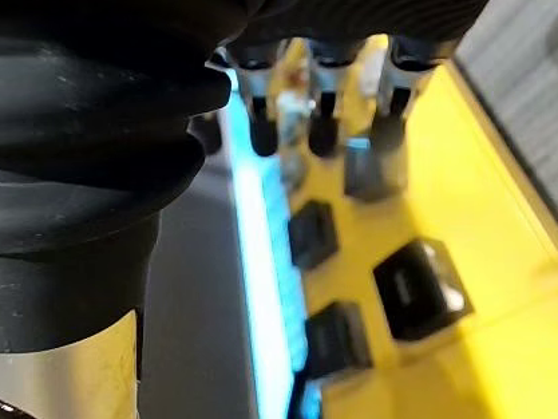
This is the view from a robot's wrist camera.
The z-distance from the camera to pixel (x=122, y=317) is 7 cm.
Relative to the camera, pixel (x=15, y=172) sits at a depth of 5 cm.
In camera coordinates, pixel (x=284, y=22) has a depth of 9 cm.
